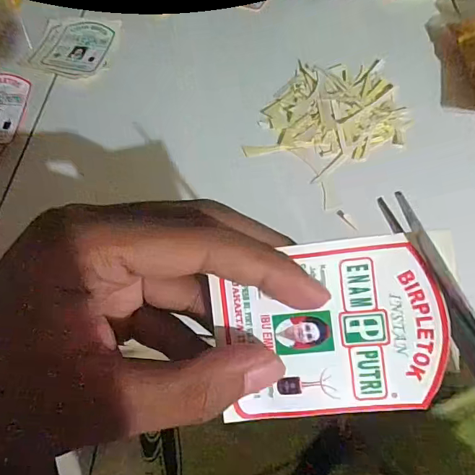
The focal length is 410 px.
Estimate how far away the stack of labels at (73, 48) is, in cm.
39.9
